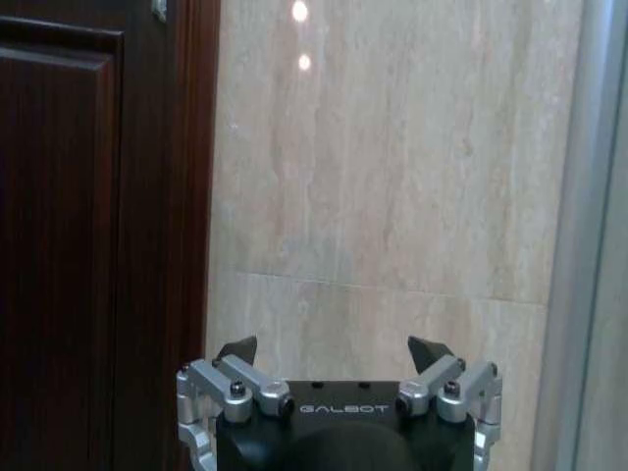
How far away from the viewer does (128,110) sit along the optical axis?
521 millimetres

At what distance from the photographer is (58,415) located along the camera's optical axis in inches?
21.71

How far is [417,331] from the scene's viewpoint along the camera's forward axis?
453 mm

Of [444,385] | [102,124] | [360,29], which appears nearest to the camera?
[444,385]

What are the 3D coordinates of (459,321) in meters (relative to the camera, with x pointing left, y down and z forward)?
(-0.203, 0.089, 0.454)

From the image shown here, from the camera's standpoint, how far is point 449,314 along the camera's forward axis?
453 mm

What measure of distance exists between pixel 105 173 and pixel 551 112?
689 millimetres

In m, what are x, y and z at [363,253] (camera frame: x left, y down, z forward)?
(-0.064, 0.016, 0.444)

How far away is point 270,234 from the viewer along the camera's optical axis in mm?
439

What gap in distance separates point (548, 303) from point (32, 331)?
829 millimetres

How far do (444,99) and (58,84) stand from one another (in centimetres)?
60.5

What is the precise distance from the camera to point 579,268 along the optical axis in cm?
42.3

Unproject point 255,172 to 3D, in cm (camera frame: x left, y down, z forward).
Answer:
(8.5, -6.8, 43.4)

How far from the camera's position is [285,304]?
444 millimetres

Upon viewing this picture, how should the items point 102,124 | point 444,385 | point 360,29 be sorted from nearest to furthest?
1. point 444,385
2. point 360,29
3. point 102,124

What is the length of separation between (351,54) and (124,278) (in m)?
0.458

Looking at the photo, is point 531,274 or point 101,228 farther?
point 101,228

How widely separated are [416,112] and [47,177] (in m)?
0.595

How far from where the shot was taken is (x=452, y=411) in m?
0.124

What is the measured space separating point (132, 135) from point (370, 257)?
1.361ft

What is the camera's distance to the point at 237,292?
44.2cm

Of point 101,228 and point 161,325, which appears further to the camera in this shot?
point 101,228

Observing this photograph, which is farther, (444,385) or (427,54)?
(427,54)
